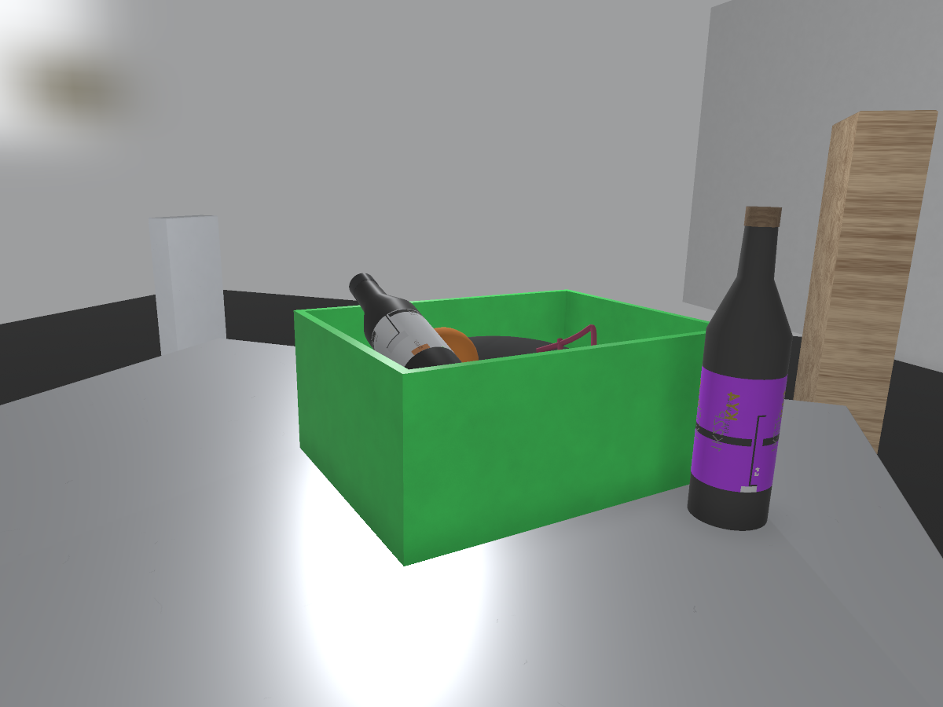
Input: Could you estimate how far pixel [349, 519] is from the camera? Use centimetres. A rough figure will do. Tell me briefly.
Output: Maybe 65 centimetres.
Input: what is distance between the bottle near [743, 388] and pixel [858, 64]
Use centimetres. A rough figure will do. Tell me briefly.
Output: Roughly 480 centimetres in a straight line.
Input: Could you work out the distance between pixel [410, 441] and pixel [406, 537]? Use centimetres. A rough figure will do. Tell me briefly.
Output: I get 9 centimetres.
Input: Is the camera more than 100 centimetres away from the bottle near [743, 388]? Answer yes or no.
Output: No
Input: Could you tell me how far apart pixel [310, 371] and pixel [775, 189] really are? Use centimetres. A rough figure will do. Tell me briefly.
Output: Just about 519 centimetres.
Input: How far is pixel [406, 537] from where the picture was taken? Use centimetres. A rough figure will do. Tell me briefly.
Output: Close to 57 centimetres.
Input: If you stretched a string from pixel [576, 485] straight to pixel [349, 519], how long would it be? Use centimetres. A rough figure will do. Tell me briefly.
Output: Just about 22 centimetres.
Input: Which is at less depth: pixel [410, 441] or pixel [576, 485]? Tell me briefly.
Output: It's pixel [410, 441].
